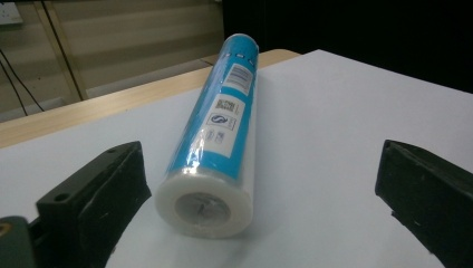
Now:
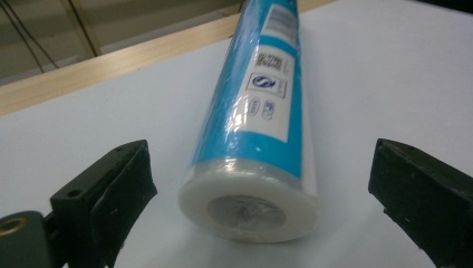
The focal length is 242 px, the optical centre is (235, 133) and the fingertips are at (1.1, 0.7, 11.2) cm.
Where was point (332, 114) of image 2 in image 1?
[281, 145]
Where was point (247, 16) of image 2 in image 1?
[215, 70]
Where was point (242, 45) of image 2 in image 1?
[208, 93]
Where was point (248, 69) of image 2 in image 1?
[209, 110]
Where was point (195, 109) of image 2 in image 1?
[173, 141]
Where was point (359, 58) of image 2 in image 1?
[306, 102]
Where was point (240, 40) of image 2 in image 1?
[207, 89]
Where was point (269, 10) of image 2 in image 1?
[231, 68]
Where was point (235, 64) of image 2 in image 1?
[202, 106]
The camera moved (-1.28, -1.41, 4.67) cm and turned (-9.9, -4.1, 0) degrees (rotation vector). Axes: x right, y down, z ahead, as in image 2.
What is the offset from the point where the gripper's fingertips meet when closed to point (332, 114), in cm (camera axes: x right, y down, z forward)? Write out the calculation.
In image 1: (281, 145)
Lens distortion: small
With the camera's turn undone = (281, 145) rotated by (9.9, 4.1, 0) degrees = (300, 103)
Disparity in x = 300 - 332 = -32 px
Pixels from centre = 300 - 235 = 65 px
Depth = (focal length * move right - pixels from centre * move ahead) / disparity = (242 * (-1.28) - 65 * 4.67) / (-32) = (-309.76 - 303.55) / (-32) = -613.31 / (-32) = 19.2 cm
Right of the camera = (x - centre x) * depth / focal length = (332 - 235) * 19.2 / 242 = 7.7 cm
Down from the camera = (y - centre y) * depth / focal length = (114 - 133) * 19.2 / 242 = -1.5 cm
Offset = (right, down, depth) - fingertips = (7.7, -1.5, 19.2) - (1.1, 0.7, 11.2) = (6.6, -2.2, 8.0) cm
Between the fingers? no
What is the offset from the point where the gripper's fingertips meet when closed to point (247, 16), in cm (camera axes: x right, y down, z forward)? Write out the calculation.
In image 1: (215, 70)
Lens distortion: small
With the camera's turn undone = (215, 70) rotated by (9.9, 4.1, 0) degrees = (232, 23)
Disparity in x = 232 - 247 = -15 px
Pixels from centre = 232 - 235 = -3 px
Depth = (focal length * move right - pixels from centre * move ahead) / disparity = (242 * (-1.28) - (-3) * 4.67) / (-15) = (-309.76 - (-14.01)) / (-15) = -295.75 / (-15) = 19.7 cm
Right of the camera = (x - centre x) * depth / focal length = (247 - 235) * 19.7 / 242 = 1.0 cm
Down from the camera = (y - centre y) * depth / focal length = (16 - 133) * 19.7 / 242 = -9.5 cm
Offset = (right, down, depth) - fingertips = (1.0, -9.5, 19.7) - (1.1, 0.7, 11.2) = (-0.1, -10.2, 8.5) cm
Between the fingers? no
